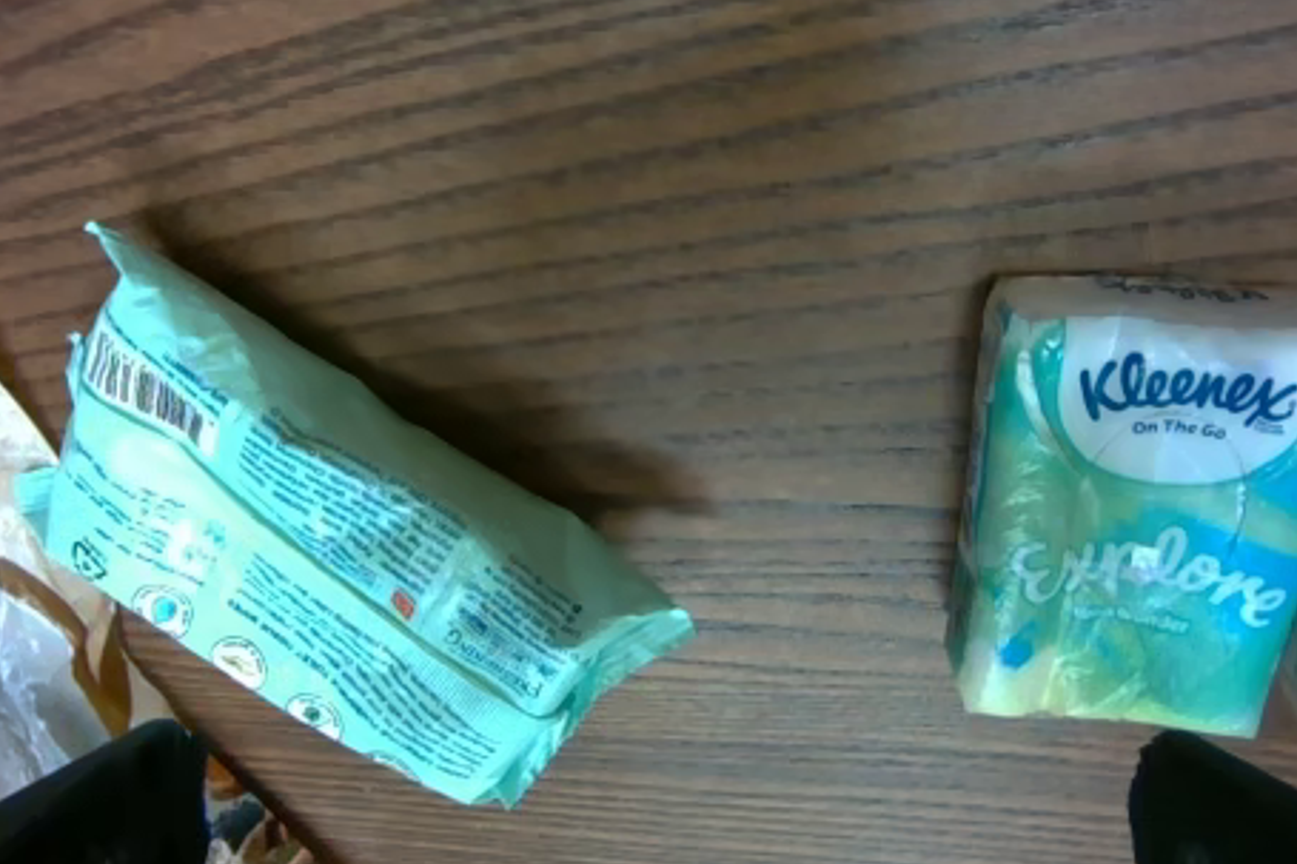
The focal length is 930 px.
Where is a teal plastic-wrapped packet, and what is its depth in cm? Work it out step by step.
Position in the image: (329, 540)
Opposite edges: (69, 385), (587, 713)
Span in the image = sqrt((587 - 69)**2 + (713 - 385)**2) = 613 px
Physical span ~ 11.3 cm
Depth = focal length * physical span / span in the image = 930 * 11.3 / 613 = 17.1 cm
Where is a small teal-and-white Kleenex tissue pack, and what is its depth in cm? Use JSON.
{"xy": [1158, 514], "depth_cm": 14.0}
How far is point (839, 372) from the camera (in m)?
0.168
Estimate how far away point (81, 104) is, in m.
0.166
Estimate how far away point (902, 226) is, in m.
0.155
